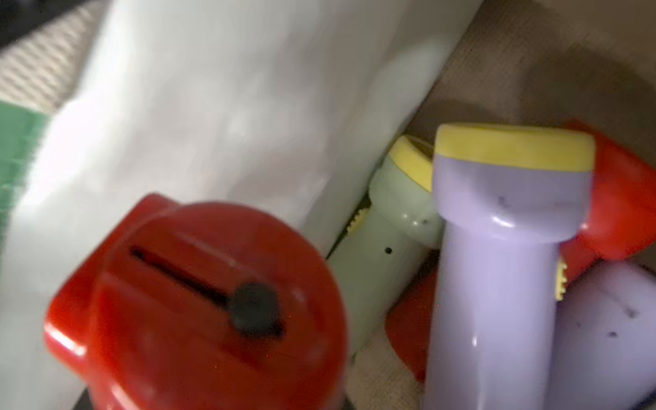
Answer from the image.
Does the point at <648, 104> or the point at <458, 223> sit farther from the camera? Format: JSON -> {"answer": "point at <648, 104>"}
From the point at <458, 223>, how far is the point at <498, 101>? [millimeters] Format: JSON -> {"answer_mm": 80}
Depth reading at the point at <315, 274>? [millimeters] Format: JSON -> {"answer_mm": 68}
how far away is the point at <315, 274> from the point at <648, 104>
[millimeters] Format: JSON -> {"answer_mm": 189}
What's the z-distance of the point at <427, 293> from the camera? [millimeters] Format: JSON -> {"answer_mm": 219}
Depth reading at the point at <652, 161>? [millimeters] Format: JSON -> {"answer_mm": 204}
What distance separates the point at <498, 101> from the camera? [millimeters] Format: JSON -> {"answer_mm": 218}
